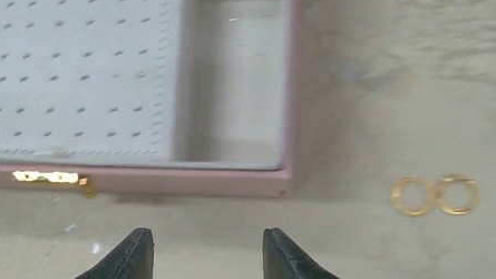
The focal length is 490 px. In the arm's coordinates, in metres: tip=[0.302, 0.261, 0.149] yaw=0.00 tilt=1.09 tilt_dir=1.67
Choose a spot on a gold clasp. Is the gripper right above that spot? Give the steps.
Gold clasp: pixel (62, 180)
Spot straight below the gripper: (252, 256)
Offset right in the image ~ -0.081 m
Offset up in the image ~ 0.033 m
Image right, in the arm's axes = (cos(yaw), sin(yaw)) = (cos(0.00), sin(0.00)) = (1.000, 0.000)
Image up, in the arm's axes = (-sin(yaw), cos(yaw)) = (0.000, 1.000)
Move = offset right * image right + offset up * image up = -0.081 * (1.000, 0.000) + 0.033 * (0.000, 1.000) = (-0.081, 0.033) m
Target = tip + move = (0.302, 0.261) + (-0.081, 0.033) = (0.221, 0.294) m
Length of the move = sqrt((-0.081)**2 + 0.033**2) = 0.087 m
Lined up (within 0.02 m)? 0.087 >= 0.02, so no
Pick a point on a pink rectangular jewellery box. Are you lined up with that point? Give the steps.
Pink rectangular jewellery box: pixel (73, 46)
Spot straight below the gripper: (252, 256)
Offset right in the image ~ -0.079 m
Offset up in the image ~ 0.099 m
Image right, in the arm's axes = (cos(yaw), sin(yaw)) = (cos(0.00), sin(0.00)) = (1.000, 0.000)
Image up, in the arm's axes = (-sin(yaw), cos(yaw)) = (0.000, 1.000)
Move = offset right * image right + offset up * image up = -0.079 * (1.000, 0.000) + 0.099 * (0.000, 1.000) = (-0.079, 0.099) m
Target = tip + move = (0.302, 0.261) + (-0.079, 0.099) = (0.223, 0.360) m
Length of the move = sqrt((-0.079)**2 + 0.099**2) = 0.127 m
Lined up (within 0.02 m)? 0.127 >= 0.02, so no
